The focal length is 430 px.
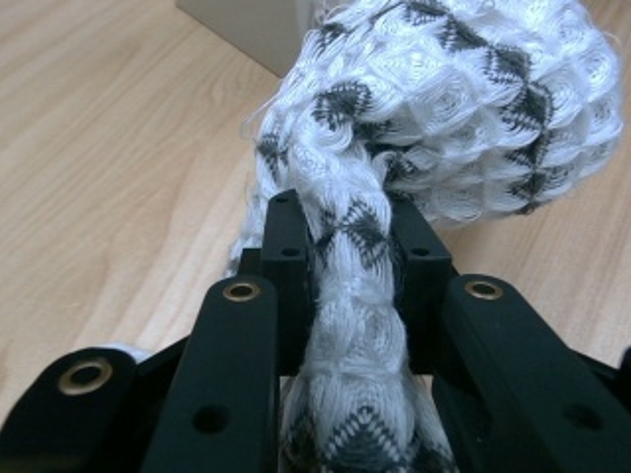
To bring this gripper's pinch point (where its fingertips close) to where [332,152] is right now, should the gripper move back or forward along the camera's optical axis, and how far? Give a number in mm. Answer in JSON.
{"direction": "back", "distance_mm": 24}

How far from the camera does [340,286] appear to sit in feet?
0.259

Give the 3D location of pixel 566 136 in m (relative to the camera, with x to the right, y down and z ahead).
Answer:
(0.055, -0.022, 0.094)

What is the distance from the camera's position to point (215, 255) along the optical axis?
169 millimetres

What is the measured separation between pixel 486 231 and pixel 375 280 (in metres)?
0.102

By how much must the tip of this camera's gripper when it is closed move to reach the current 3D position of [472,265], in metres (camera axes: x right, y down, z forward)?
(0.050, 0.004, 0.046)

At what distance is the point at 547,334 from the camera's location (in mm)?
64

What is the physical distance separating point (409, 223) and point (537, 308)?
8.5 cm

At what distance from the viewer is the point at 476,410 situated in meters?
0.066

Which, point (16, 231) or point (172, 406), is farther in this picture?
point (16, 231)

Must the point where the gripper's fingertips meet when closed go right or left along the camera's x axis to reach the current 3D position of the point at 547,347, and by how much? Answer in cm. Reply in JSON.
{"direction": "right", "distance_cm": 2.5}

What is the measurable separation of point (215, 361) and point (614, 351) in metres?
0.137

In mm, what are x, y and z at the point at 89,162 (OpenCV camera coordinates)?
(-109, -36, 203)

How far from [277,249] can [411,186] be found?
3.7 centimetres

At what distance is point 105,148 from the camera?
0.682ft

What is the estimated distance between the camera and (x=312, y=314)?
0.271 ft

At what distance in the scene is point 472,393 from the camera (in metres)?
0.067

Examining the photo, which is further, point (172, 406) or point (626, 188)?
point (626, 188)

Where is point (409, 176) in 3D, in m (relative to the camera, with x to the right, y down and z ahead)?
(0.021, -0.014, 0.097)

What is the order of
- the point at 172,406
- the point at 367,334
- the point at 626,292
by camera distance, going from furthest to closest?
the point at 626,292 → the point at 367,334 → the point at 172,406

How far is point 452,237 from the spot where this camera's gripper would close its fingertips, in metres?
0.069

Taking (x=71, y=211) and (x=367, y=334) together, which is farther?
(x=71, y=211)

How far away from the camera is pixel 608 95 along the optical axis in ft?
0.308

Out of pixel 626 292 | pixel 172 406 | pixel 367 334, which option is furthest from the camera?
pixel 626 292

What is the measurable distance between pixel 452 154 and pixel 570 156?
28 millimetres

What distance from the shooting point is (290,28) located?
19.7cm

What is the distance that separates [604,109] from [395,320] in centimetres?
6.9
